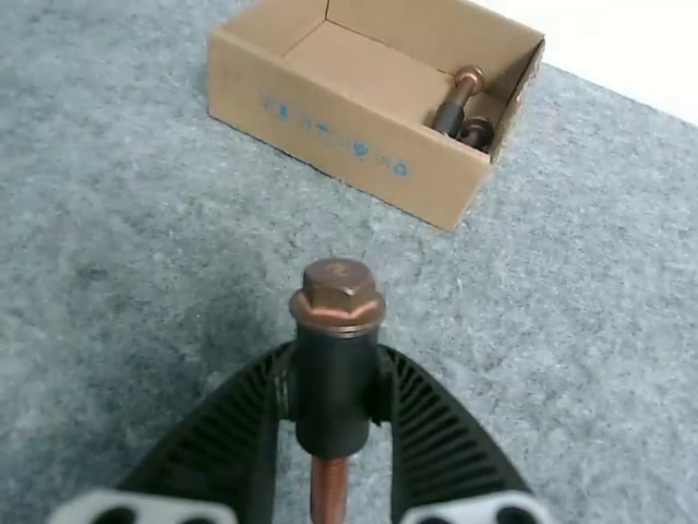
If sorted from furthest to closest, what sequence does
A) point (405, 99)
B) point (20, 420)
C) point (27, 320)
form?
1. point (405, 99)
2. point (27, 320)
3. point (20, 420)

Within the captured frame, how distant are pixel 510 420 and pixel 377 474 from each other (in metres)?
0.06

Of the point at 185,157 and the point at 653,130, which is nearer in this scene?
the point at 185,157

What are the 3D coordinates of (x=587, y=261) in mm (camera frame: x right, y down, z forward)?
(124, -1, 274)

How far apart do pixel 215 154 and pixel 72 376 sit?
0.13 metres

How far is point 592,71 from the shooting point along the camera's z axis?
0.40m

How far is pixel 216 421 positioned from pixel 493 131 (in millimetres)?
259

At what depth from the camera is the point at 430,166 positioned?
9.37 inches

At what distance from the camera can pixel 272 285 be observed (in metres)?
0.22

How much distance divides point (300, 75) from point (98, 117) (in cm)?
11.3

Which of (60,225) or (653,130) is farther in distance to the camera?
(653,130)

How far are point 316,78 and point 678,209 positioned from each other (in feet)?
0.82

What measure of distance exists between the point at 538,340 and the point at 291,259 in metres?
0.12

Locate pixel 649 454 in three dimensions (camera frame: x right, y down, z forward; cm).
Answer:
(12.1, 8.1, 20.9)

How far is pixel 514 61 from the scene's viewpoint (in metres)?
0.33

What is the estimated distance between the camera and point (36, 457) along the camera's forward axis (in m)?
0.16

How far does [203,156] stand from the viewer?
10.20 inches

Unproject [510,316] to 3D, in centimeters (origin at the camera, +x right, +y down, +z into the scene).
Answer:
(7.1, 2.6, 23.8)

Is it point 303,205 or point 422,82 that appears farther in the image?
point 422,82

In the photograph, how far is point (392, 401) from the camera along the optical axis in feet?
0.35

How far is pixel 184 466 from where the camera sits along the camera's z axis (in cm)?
8.1

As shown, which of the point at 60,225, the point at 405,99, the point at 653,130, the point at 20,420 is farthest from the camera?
the point at 653,130

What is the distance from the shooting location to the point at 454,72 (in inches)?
14.01
